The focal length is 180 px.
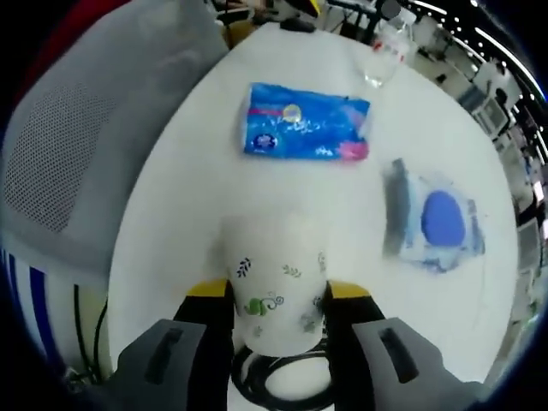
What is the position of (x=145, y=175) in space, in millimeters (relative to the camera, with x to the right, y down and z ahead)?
(-141, -29, 155)

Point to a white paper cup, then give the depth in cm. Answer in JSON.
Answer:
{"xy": [274, 282], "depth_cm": 7.7}

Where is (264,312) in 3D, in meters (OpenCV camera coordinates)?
(-0.007, 0.054, 0.076)

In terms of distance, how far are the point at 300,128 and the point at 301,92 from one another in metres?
0.039

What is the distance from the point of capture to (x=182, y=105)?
0.631ft

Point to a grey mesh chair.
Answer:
(68, 154)

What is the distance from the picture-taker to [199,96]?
200 millimetres

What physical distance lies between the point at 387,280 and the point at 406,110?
0.961 feet

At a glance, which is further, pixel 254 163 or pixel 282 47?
pixel 282 47

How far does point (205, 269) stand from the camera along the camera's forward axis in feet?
0.433

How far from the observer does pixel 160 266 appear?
5.01 inches

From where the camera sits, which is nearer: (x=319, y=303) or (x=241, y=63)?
(x=319, y=303)

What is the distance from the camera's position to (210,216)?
0.148 m

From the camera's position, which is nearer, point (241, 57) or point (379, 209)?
point (379, 209)

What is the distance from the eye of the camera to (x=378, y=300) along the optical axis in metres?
0.133

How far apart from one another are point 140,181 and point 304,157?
0.172 meters

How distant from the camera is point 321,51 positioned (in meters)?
0.283

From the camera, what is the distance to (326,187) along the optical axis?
0.167 m

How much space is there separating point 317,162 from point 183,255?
152mm

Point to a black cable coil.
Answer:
[274,382]
